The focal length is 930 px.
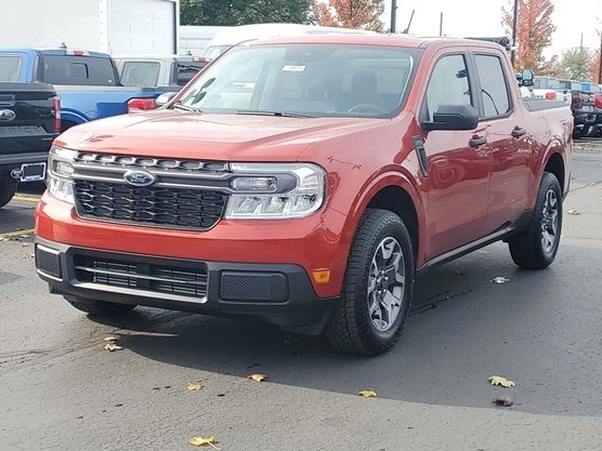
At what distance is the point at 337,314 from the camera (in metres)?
5.09

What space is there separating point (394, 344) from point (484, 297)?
1.72 m

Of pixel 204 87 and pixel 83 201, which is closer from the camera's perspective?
pixel 83 201

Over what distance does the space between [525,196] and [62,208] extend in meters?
3.83

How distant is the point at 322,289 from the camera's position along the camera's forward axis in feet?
15.9

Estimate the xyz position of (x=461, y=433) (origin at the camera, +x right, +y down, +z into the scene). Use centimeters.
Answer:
(74, 96, 430)

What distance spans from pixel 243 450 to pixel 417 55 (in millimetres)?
3167

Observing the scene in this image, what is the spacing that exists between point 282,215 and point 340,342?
89 cm

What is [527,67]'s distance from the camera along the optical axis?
156ft

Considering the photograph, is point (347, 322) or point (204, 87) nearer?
point (347, 322)

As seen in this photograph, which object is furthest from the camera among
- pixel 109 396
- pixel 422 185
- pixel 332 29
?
pixel 332 29

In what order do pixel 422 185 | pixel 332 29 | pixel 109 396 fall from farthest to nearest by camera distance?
pixel 332 29 > pixel 422 185 > pixel 109 396

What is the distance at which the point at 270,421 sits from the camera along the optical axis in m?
4.36

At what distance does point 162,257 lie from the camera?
483cm

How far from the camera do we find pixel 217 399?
4620mm

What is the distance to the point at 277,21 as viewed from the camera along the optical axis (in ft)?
150

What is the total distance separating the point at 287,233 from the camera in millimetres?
4733

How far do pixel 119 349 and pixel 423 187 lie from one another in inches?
81.5

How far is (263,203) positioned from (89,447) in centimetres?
149

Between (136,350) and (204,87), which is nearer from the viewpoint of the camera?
(136,350)

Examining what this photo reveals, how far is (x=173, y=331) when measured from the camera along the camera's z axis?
5783 mm

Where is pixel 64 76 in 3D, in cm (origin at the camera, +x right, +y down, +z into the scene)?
(-320, -202, 1265)

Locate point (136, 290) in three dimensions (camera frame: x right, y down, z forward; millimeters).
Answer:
(-873, 346, 4975)
